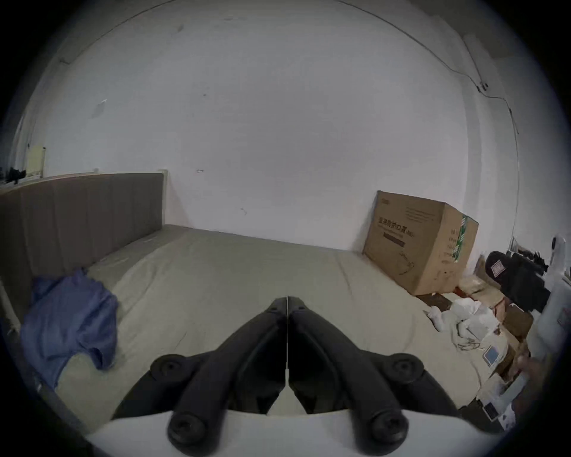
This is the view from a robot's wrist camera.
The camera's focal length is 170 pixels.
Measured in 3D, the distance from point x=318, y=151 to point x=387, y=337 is 1046 mm.
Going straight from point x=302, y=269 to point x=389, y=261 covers 579 mm.
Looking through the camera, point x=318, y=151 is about 1010 mm away.
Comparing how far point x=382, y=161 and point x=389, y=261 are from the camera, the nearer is point x=389, y=261.
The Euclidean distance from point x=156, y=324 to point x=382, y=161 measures 1484 mm.
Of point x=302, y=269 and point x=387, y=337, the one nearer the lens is point x=387, y=337.
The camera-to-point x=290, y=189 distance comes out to 1060 mm.
